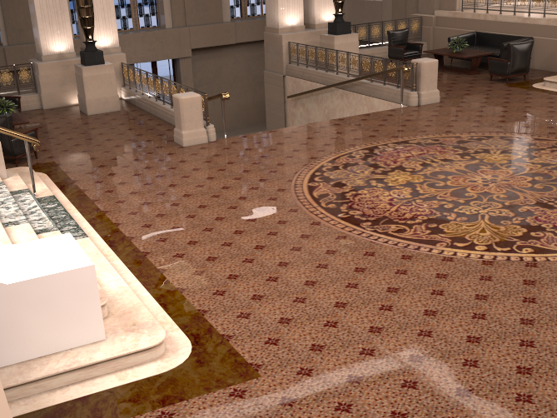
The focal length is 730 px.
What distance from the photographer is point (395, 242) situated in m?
7.92

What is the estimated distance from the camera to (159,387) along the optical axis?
5.41m

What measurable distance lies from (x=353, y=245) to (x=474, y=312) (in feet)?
6.06

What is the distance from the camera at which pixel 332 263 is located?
7.46 meters

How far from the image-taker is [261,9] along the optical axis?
25934 mm

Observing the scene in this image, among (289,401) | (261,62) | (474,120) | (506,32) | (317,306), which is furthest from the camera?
(261,62)

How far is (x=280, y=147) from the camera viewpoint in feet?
38.9

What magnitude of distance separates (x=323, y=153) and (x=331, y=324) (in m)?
5.47

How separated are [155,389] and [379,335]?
189 cm

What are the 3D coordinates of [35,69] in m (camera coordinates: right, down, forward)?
(-5.29, -3.03, 15.93)

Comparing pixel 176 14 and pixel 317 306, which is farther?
pixel 176 14

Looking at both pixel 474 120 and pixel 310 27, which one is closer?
pixel 474 120

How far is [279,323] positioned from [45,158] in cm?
703

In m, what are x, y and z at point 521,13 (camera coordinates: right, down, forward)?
(5.84, -4.68, 18.31)

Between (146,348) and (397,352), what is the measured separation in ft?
6.51

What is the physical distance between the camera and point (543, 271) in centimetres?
709

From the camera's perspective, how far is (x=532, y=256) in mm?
7430

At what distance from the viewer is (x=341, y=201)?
9286mm

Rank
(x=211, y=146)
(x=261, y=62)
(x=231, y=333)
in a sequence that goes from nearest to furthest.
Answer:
1. (x=231, y=333)
2. (x=211, y=146)
3. (x=261, y=62)

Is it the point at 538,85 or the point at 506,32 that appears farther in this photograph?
the point at 506,32

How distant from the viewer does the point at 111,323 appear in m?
6.09

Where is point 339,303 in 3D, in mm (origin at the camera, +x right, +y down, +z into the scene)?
(547, 854, 6611)

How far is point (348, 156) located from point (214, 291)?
480cm
